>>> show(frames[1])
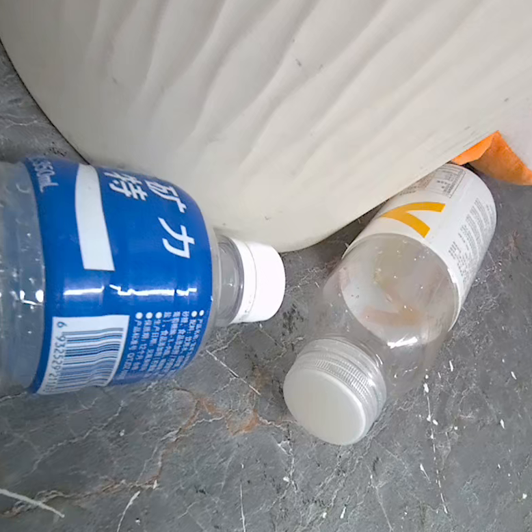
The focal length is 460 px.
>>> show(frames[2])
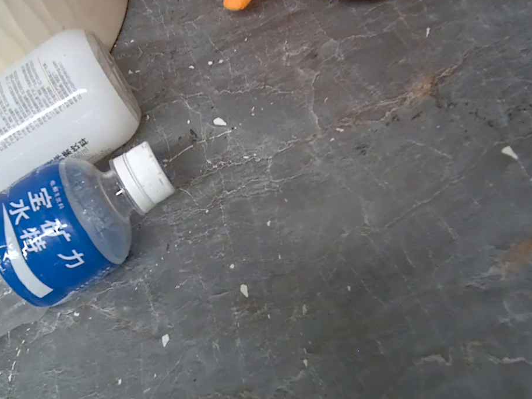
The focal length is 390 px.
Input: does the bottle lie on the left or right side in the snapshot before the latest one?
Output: Right
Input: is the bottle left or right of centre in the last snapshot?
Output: Left
